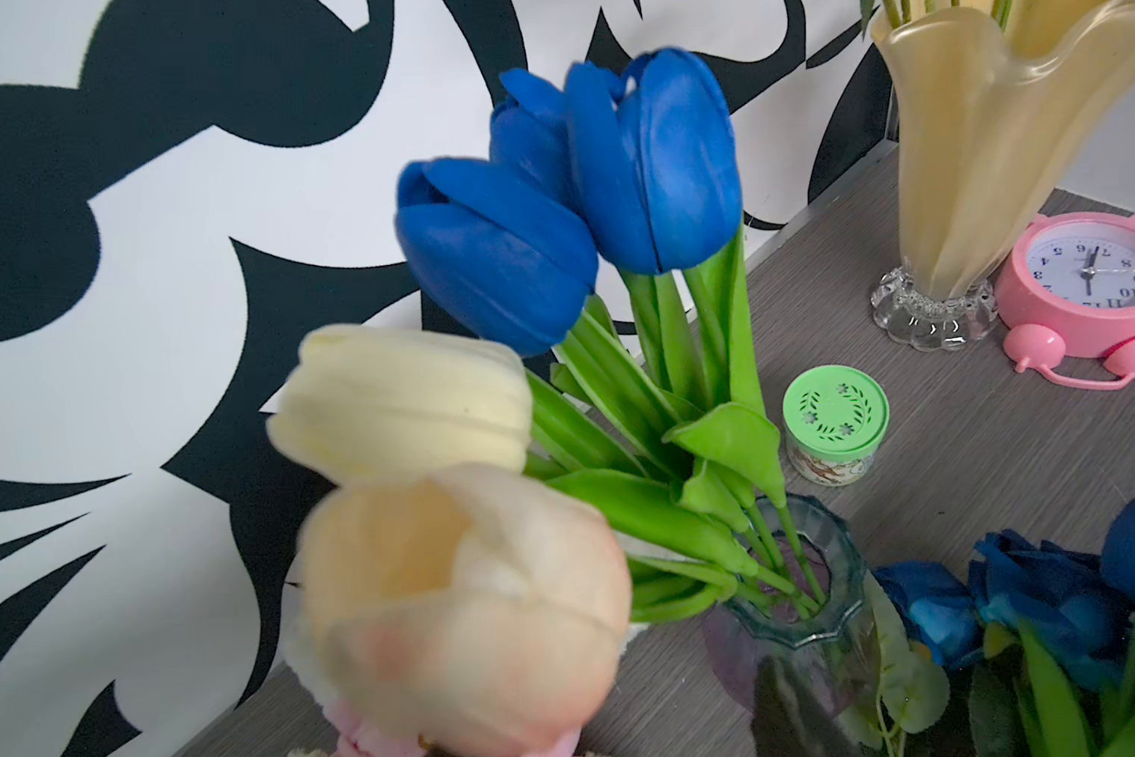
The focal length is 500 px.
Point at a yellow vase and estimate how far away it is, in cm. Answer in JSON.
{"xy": [1007, 96], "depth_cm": 24.1}
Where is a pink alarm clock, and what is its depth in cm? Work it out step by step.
Position in the image: (1091, 283)
Opposite edges: (1092, 213), (1092, 389)
Size in the image = 389 - 213 = 176 px
True size ~ 13.3 cm
Depth = focal length * true size / size in the image = 500 * 13.3 / 176 = 37.8 cm
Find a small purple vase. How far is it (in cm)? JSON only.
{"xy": [818, 642], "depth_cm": 19.6}
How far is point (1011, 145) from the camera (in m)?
0.266
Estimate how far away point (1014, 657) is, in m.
0.233
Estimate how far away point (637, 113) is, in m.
0.100
